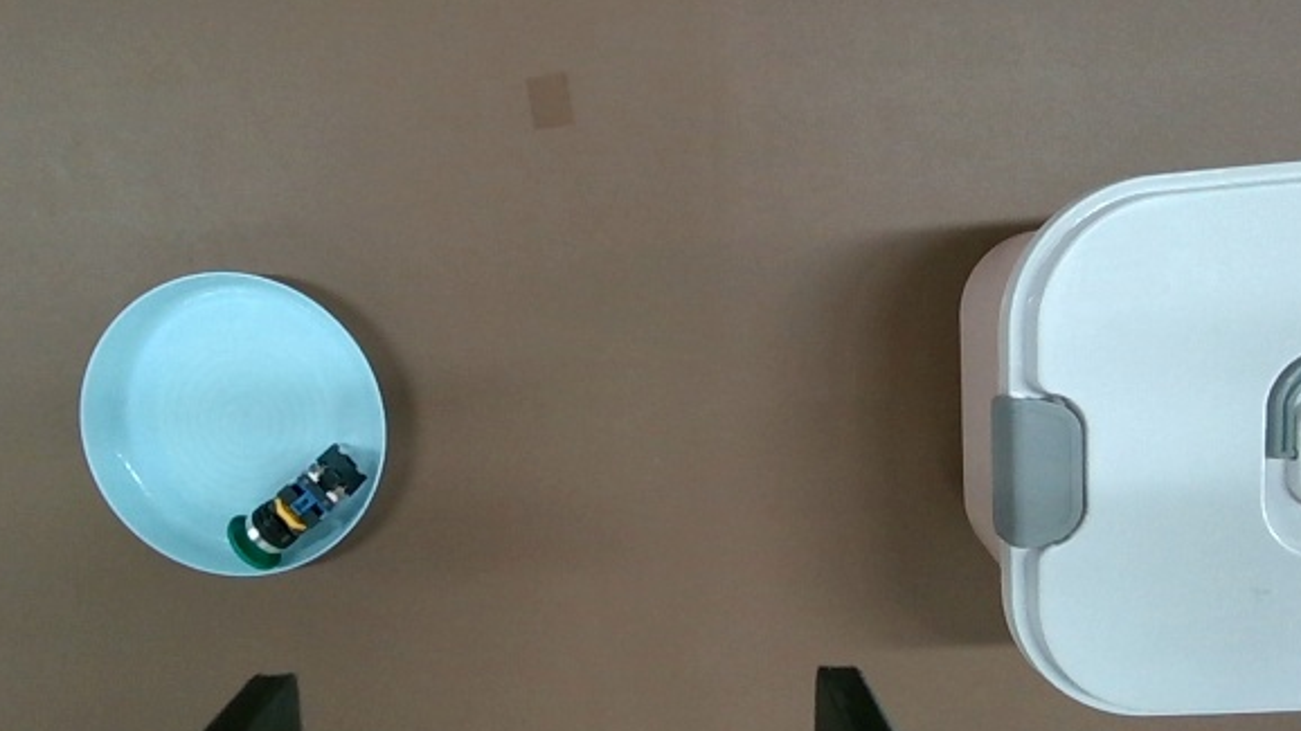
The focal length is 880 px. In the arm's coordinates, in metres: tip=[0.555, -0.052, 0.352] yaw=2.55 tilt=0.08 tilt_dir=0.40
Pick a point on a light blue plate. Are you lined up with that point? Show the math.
Light blue plate: at (223, 378)
Where the gripper would land: (628, 368)
Offset right in the picture ≈ -0.247 m
Offset up in the picture ≈ -0.005 m
Picture right, in the arm's axes = (cos(yaw), sin(yaw)) = (cos(2.55), sin(2.55)) = (-0.830, 0.558)
Picture up, in the arm's axes = (-sin(yaw), cos(yaw)) = (-0.558, -0.830)
Move = offset right × picture right + offset up × picture up = -0.247 × (-0.830, 0.558) + (-0.005) × (-0.558, -0.830) = (0.208, -0.134) m
New position = tip + move = (0.555, -0.052) + (0.208, -0.134) = (0.763, -0.186) m
Distance to move = √(0.208² + (-0.134)²) = 0.247 m
Lined up (within 0.02 m)? 0.247 ≥ 0.02, so no
